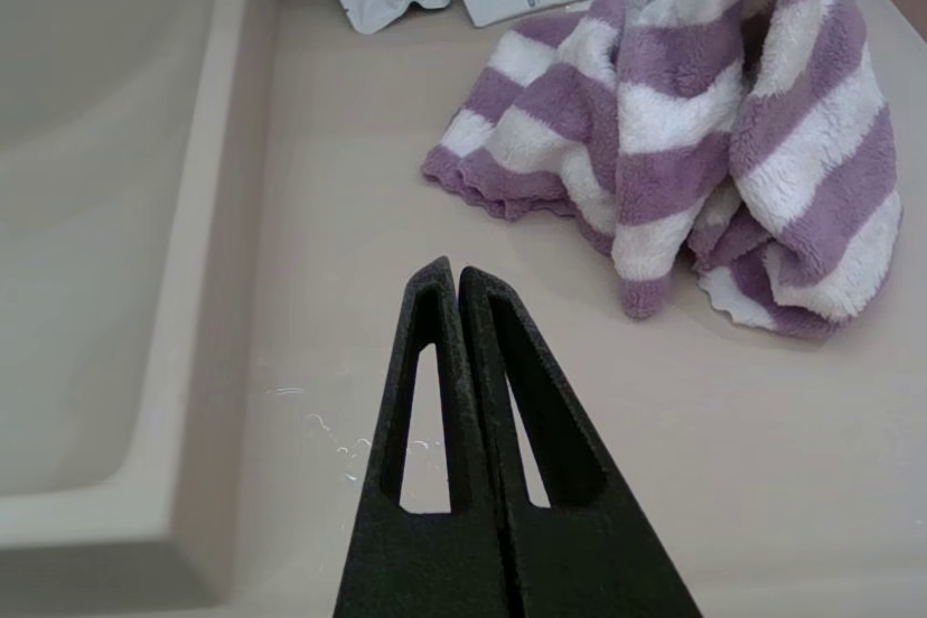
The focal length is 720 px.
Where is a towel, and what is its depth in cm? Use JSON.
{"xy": [699, 122], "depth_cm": 26.2}
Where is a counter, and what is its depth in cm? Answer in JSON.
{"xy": [810, 434], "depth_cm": 26.6}
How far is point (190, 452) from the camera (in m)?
0.229
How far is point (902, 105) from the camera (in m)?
0.369
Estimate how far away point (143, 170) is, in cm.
38.1
